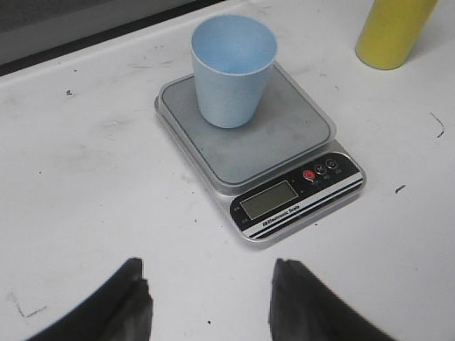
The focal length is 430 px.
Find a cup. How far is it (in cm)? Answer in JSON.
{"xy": [234, 47], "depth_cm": 40.7}
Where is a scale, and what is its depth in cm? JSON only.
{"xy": [277, 173], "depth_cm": 41.6}
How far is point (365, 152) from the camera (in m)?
0.468
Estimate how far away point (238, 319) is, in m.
0.365
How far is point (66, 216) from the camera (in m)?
0.407
